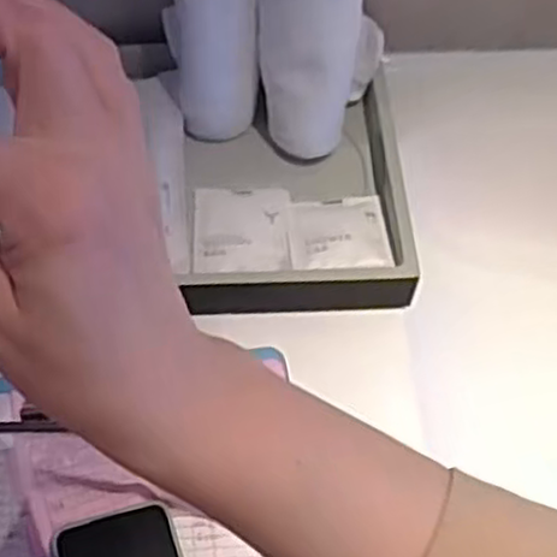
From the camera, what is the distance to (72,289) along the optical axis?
0.221m

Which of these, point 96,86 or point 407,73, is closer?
point 96,86

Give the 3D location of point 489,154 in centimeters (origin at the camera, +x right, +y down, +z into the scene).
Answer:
(19.9, -11.8, 86.5)

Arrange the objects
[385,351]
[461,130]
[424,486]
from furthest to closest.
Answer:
[461,130], [385,351], [424,486]

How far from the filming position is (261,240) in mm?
647

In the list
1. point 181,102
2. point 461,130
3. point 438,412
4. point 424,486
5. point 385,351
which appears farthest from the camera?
point 438,412

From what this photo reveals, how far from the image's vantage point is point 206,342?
26.3cm

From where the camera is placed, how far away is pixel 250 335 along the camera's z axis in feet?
2.071

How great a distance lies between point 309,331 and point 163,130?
0.204 m

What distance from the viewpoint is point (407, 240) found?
624 mm

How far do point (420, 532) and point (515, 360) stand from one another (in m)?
0.675

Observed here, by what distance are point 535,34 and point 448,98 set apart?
0.409 feet

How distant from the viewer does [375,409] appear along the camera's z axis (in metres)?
0.641

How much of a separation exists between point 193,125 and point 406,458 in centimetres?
47.6

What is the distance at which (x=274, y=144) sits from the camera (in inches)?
27.59

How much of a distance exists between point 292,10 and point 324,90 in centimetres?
6.2

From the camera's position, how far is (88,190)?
22.6cm

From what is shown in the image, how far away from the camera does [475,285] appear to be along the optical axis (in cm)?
91.5

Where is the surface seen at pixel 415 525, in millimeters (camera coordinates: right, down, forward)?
(41, 75, 263)

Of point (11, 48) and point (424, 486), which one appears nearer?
point (11, 48)

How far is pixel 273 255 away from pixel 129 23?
0.244 meters

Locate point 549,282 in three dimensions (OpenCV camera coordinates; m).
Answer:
(0.255, 0.005, 0.858)
